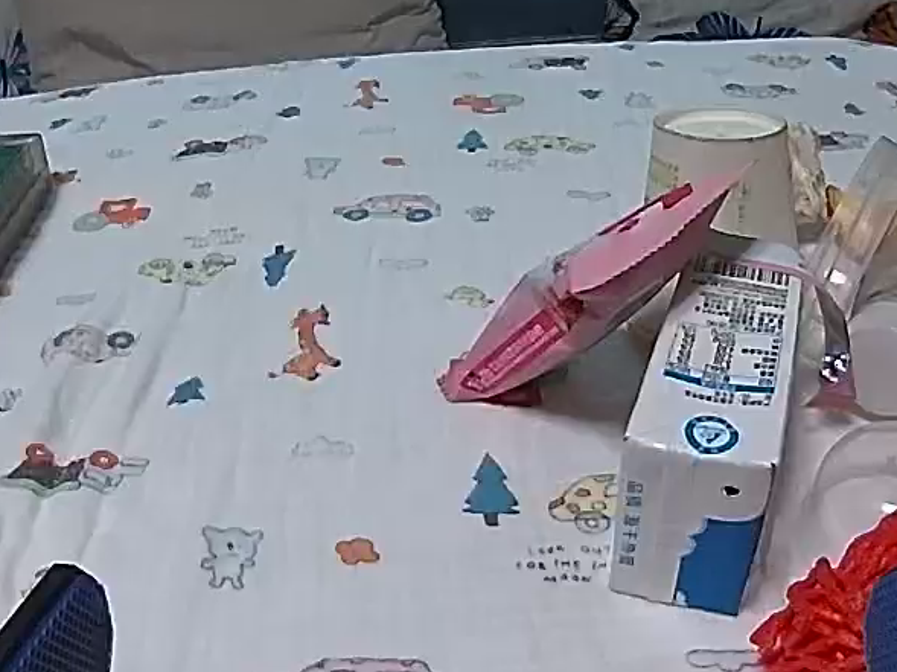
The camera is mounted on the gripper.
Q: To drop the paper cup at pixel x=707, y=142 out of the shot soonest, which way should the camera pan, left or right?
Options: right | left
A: left
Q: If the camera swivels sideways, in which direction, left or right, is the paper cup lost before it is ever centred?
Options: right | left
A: left
